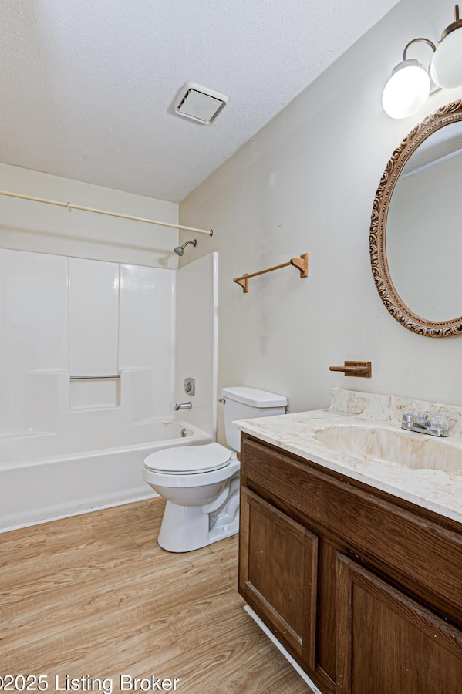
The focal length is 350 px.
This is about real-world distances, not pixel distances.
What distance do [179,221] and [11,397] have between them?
197 centimetres

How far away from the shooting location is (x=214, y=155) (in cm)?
232

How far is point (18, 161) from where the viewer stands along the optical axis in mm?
2432

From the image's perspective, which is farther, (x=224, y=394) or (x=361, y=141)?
(x=224, y=394)

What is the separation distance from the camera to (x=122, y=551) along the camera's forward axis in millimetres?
1794

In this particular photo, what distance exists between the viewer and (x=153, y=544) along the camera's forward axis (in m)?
1.86

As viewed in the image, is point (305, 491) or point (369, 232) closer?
point (305, 491)

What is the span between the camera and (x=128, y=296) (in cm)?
294

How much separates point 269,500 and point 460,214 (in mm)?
1094

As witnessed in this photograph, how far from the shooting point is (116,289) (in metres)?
2.89

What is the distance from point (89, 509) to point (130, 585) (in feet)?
2.63

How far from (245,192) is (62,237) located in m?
1.48

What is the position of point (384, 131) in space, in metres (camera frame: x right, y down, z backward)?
(0.58, -0.82, -1.32)

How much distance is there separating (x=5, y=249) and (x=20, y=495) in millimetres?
1666

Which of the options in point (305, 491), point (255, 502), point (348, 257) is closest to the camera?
point (305, 491)

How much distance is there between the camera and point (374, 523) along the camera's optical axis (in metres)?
0.78

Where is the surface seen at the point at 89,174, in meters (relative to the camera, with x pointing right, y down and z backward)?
(-1.06, -1.29, -2.61)

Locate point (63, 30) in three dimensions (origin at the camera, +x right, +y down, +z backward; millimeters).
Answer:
(-674, -1277, -1404)

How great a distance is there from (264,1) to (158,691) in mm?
2371

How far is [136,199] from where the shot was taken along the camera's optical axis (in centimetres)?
297

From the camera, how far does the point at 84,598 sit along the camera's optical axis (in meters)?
1.47

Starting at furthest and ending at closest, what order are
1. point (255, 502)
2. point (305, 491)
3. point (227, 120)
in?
point (227, 120), point (255, 502), point (305, 491)

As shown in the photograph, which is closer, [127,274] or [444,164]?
[444,164]
